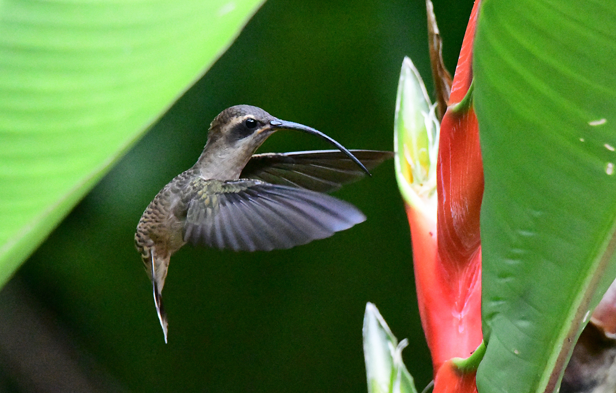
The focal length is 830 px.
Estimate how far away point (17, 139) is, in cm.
19.0
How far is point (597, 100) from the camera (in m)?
0.17
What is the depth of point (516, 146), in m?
0.18
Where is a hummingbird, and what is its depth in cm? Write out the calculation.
Pixel: (249, 195)
Edge pixels: (135, 238), (391, 153)
Size in the image = √((391 - 135)² + (238 - 153)²) = 270 px
Real size ≈ 9.4 cm
Depth = focal length · real size / size in the image = 830 · 9.4 / 270 = 28.9 cm
